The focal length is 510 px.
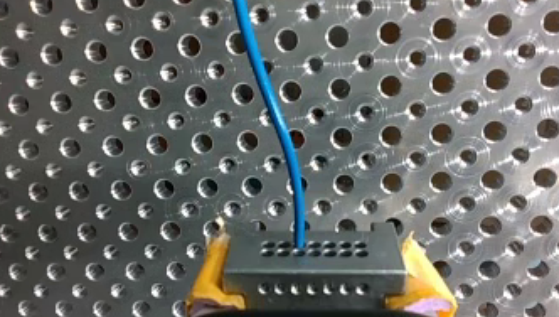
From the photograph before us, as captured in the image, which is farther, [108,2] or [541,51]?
[108,2]

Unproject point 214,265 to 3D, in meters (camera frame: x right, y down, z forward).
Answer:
(-0.016, 0.027, 0.128)

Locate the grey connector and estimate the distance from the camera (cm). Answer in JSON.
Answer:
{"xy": [315, 260], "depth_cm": 12.0}

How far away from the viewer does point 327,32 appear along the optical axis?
20.1 cm

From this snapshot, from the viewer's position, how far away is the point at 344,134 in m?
0.214

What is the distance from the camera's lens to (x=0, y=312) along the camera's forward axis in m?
0.260

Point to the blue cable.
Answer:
[273,110]

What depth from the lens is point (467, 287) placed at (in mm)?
219

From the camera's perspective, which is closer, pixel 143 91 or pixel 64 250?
pixel 143 91

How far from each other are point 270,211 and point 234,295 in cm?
10.4

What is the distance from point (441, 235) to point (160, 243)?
0.415 feet

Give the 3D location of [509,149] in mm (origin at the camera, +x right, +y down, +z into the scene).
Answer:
(92, -4, 199)

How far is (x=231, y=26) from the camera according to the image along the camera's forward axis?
206 mm

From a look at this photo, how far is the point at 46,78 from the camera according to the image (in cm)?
22.5

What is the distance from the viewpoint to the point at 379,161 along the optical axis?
20.9 cm

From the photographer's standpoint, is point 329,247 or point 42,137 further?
point 42,137

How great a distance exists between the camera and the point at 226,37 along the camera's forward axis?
0.208 m

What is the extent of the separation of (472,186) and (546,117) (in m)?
0.038

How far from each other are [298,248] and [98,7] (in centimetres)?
14.4
